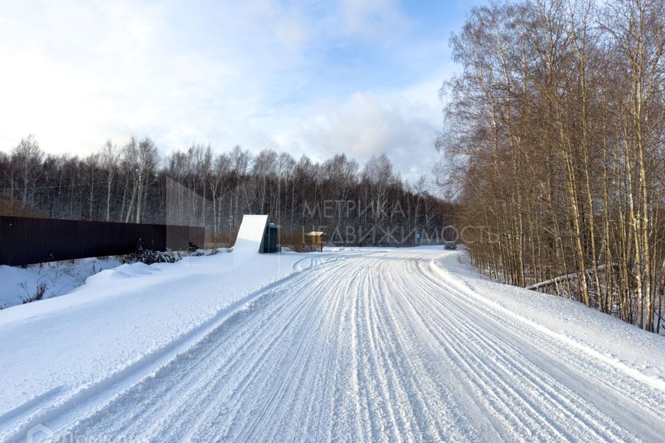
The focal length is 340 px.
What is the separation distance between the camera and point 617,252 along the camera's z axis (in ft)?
25.1

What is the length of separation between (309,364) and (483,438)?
6.66ft

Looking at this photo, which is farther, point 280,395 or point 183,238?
point 183,238

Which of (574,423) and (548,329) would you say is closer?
(574,423)

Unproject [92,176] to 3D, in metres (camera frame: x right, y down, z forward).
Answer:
(-34.27, -6.38, 48.75)

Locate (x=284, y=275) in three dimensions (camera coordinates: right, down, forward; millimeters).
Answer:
(-1724, 1947, 12227)

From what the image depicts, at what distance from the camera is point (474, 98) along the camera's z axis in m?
13.8

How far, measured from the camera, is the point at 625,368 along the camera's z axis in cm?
417

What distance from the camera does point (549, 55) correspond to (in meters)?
9.23

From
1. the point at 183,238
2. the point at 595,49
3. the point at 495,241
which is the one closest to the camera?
the point at 595,49

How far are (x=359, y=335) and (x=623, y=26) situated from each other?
8.22m

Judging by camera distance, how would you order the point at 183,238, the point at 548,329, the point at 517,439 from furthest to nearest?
the point at 183,238, the point at 548,329, the point at 517,439

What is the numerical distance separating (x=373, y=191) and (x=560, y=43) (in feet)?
139

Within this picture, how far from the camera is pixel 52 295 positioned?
1053 centimetres

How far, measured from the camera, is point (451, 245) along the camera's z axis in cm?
4378

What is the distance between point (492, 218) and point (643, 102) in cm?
825

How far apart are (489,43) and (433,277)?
30.7 ft

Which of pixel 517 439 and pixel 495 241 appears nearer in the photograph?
pixel 517 439

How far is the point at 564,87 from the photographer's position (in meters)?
8.43

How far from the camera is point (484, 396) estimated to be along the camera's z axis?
333 cm

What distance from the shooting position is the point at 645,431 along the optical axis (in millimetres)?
2807

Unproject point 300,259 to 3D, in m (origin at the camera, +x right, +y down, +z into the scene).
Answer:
(-1.89, 2.27, 20.50)

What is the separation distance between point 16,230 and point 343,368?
1381cm
